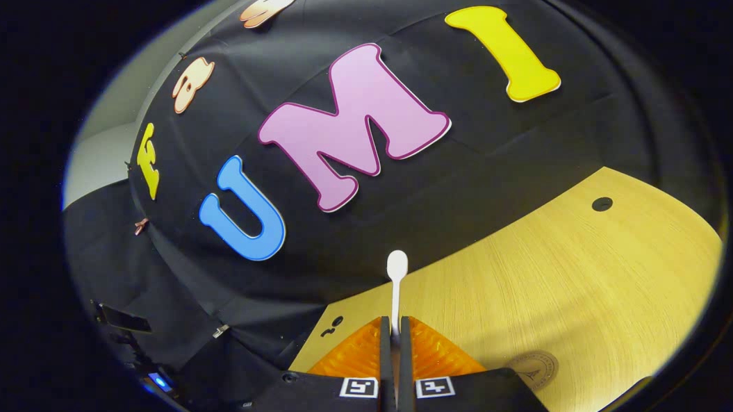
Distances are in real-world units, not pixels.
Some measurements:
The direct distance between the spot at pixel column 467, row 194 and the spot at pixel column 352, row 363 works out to forty-nine centimetres.
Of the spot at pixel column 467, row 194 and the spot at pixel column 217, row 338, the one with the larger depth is the spot at pixel column 217, row 338.
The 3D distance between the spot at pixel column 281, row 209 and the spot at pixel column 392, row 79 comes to forty-six centimetres.
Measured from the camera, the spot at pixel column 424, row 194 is fifty-one centimetres away.
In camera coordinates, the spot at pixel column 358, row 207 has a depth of fifty-five centimetres.
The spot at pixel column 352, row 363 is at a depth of seven centimetres.
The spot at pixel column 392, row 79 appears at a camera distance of thirty-nine centimetres.
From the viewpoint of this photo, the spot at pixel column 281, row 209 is fifty-eight centimetres away.
